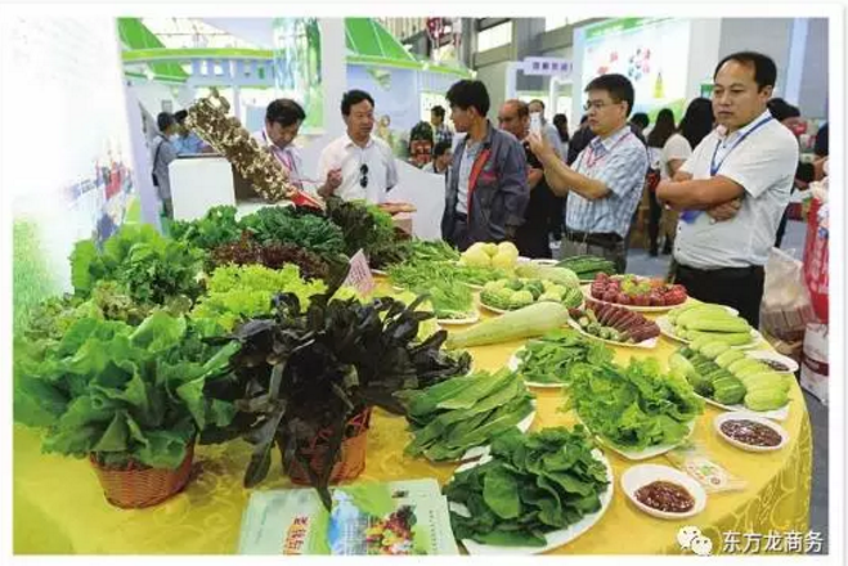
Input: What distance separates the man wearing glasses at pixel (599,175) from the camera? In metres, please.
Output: 3.048 metres from the camera.
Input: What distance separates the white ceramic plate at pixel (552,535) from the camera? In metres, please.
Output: 1.451 metres from the camera.
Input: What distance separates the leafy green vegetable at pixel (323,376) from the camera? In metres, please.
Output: 1.494 metres from the camera.
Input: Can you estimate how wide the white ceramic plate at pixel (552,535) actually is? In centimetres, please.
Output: Something like 28.6 centimetres.
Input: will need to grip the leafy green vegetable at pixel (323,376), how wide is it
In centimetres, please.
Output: That'd be about 41.7 centimetres.
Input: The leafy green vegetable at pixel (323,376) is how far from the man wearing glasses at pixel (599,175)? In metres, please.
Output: My estimate is 1.879 metres.
